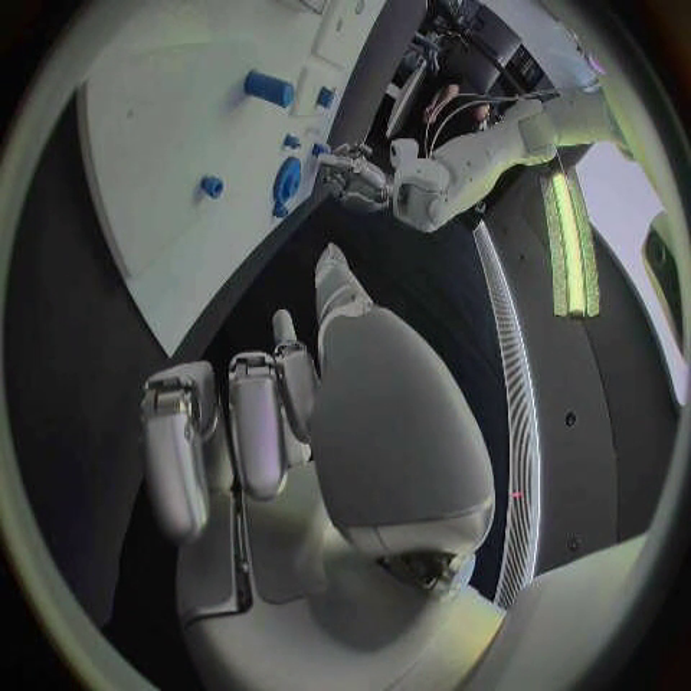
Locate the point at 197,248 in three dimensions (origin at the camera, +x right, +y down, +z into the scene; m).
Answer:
(-0.141, -0.076, 0.153)

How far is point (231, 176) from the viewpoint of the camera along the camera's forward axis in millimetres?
142

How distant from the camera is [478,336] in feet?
4.38

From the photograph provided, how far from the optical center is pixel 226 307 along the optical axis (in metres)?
0.31

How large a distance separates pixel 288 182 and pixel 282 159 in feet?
0.12

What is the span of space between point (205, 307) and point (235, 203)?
0.12 m

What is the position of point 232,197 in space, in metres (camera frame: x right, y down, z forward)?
(-0.115, -0.125, 0.165)

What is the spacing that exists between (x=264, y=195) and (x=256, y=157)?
6.7 cm

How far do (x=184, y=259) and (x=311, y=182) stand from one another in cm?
35.2

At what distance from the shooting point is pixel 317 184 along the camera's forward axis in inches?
17.85

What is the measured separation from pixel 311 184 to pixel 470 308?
157.1 cm

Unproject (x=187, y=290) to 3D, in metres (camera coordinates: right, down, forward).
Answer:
(-0.164, -0.047, 0.167)

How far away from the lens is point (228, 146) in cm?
11.4

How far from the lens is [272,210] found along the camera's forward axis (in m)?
0.28

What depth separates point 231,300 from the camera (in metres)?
0.31

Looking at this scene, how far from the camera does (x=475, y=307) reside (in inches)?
59.30

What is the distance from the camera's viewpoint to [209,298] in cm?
22.3

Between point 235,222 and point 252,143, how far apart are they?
0.08 meters
